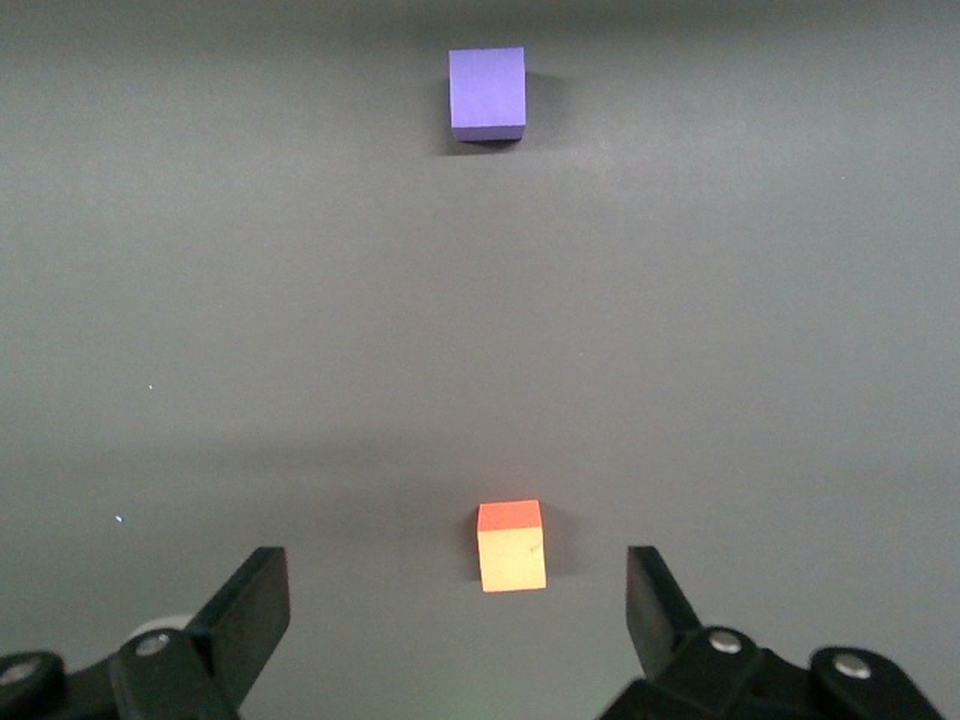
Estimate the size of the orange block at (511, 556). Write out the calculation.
Actual size ≈ 8.7 cm
Opposite edges: (507, 501), (514, 592)
Size in pixels = √((514 − 507)² + (592 − 501)²) = 91 px
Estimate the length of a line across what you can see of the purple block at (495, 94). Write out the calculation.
Actual size ≈ 6.2 cm
Opposite edges: (449, 94), (525, 94)
Size in pixels = 525 − 449 = 76 px
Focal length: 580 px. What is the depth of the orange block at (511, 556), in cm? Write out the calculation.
Depth = focal length × actual size / size in pixels = 580 × 8.7 / 91 = 55.5 cm
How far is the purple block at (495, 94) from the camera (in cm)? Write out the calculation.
Depth = focal length × actual size / size in pixels = 580 × 6.2 / 76 = 47.3 cm
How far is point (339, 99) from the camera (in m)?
0.528
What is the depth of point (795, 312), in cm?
55.3
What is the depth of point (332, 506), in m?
0.600
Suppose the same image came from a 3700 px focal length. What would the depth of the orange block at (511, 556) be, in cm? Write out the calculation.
Depth = focal length × actual size / size in pixels = 3700 × 8.7 / 91 = 353.7 cm
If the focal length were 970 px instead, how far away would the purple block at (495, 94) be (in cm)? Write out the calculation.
Depth = focal length × actual size / size in pixels = 970 × 6.2 / 76 = 79.1 cm
